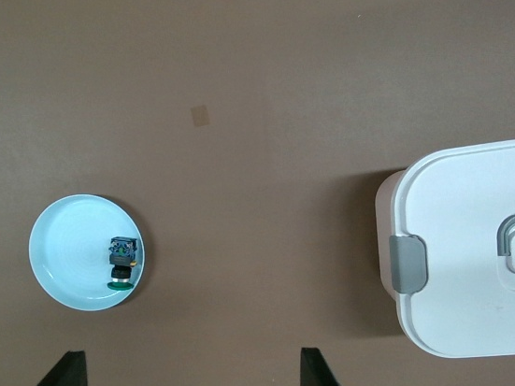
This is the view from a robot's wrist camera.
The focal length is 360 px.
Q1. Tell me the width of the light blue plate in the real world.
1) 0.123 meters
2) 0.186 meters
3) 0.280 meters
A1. 2

